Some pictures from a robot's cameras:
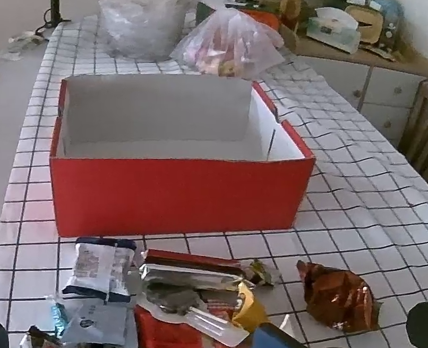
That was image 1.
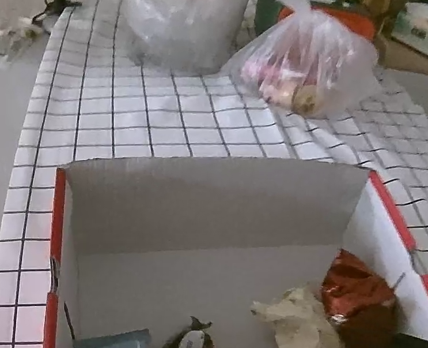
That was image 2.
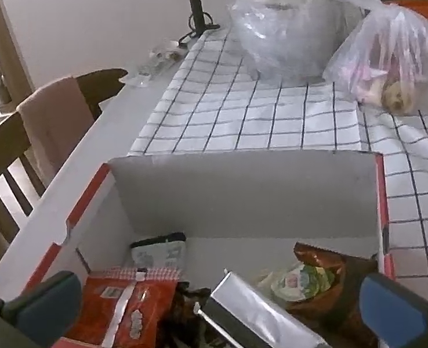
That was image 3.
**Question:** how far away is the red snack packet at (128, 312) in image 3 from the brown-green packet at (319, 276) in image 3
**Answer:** around 0.158 meters

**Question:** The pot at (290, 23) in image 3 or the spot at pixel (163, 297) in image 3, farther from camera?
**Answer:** the pot at (290, 23) in image 3

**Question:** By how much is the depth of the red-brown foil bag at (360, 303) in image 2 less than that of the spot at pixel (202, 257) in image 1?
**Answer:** 0.077 meters

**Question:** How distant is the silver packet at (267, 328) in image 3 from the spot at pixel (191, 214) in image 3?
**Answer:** around 0.187 meters

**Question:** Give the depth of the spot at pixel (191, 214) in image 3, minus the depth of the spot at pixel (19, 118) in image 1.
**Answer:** -0.160 meters

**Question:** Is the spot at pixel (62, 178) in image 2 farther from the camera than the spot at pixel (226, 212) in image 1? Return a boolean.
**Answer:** false

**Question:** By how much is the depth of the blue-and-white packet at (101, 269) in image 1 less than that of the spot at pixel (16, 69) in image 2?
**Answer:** 0.300 meters

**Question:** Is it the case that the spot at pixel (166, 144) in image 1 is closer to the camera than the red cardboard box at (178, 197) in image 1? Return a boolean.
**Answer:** false

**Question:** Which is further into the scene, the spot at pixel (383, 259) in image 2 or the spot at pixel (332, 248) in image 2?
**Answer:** the spot at pixel (332, 248) in image 2

